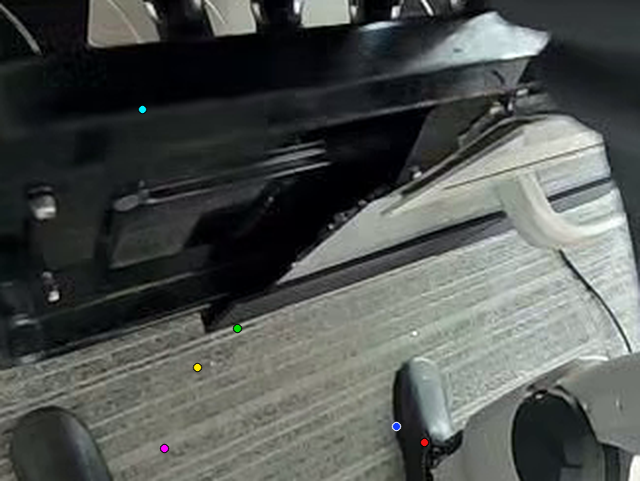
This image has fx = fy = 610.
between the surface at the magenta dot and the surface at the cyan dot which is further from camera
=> The surface at the magenta dot.
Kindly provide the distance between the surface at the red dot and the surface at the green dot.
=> 257 millimeters.
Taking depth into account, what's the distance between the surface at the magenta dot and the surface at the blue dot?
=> 271 millimeters.
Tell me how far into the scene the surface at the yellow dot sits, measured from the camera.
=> 693 millimeters.
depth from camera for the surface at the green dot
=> 719 millimeters.
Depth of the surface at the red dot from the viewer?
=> 724 millimeters.
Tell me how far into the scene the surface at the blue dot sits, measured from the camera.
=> 755 millimeters.
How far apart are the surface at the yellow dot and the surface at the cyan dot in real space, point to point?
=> 616 millimeters.
